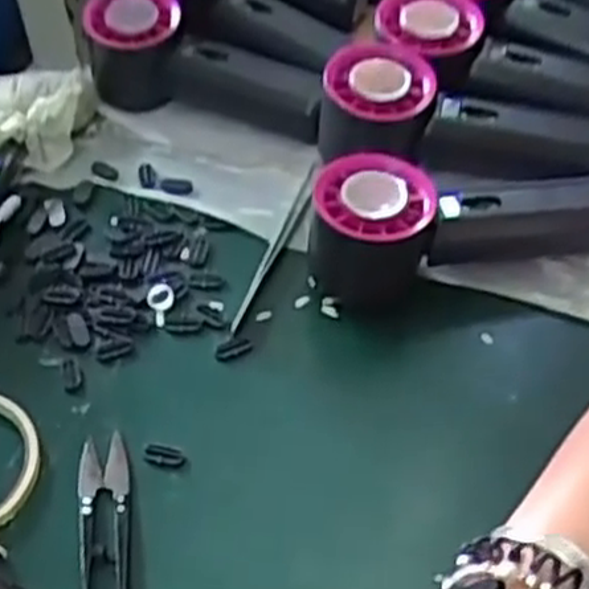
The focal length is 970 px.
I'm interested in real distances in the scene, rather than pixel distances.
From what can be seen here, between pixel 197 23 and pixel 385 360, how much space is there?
0.856 feet

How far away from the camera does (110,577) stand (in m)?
0.389

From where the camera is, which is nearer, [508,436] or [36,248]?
[508,436]

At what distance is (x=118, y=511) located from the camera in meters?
0.411

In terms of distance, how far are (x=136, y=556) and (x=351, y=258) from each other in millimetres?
189

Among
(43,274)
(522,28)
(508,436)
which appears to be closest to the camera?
(508,436)

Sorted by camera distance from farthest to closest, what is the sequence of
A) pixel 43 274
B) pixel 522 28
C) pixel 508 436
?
1. pixel 522 28
2. pixel 43 274
3. pixel 508 436

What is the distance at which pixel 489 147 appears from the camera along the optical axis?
54.2 centimetres

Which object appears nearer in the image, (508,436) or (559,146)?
(508,436)

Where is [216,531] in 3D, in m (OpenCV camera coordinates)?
(-0.034, 0.104, 0.417)

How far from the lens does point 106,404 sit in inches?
17.96

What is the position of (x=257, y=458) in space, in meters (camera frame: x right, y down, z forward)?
(-0.017, 0.077, 0.447)

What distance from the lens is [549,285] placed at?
50.2 cm

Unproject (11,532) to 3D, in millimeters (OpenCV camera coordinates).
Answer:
(-124, 104, 407)

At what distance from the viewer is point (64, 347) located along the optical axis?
1.568ft

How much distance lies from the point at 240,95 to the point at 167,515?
0.885 ft

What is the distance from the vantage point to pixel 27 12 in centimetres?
62.6

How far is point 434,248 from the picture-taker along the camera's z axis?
490 millimetres

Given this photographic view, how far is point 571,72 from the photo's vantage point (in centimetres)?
57.8

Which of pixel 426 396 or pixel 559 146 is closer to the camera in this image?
pixel 426 396

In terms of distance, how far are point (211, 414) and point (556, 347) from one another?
0.168 metres

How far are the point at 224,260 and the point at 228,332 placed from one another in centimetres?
5.5

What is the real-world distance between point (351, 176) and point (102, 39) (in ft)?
0.649
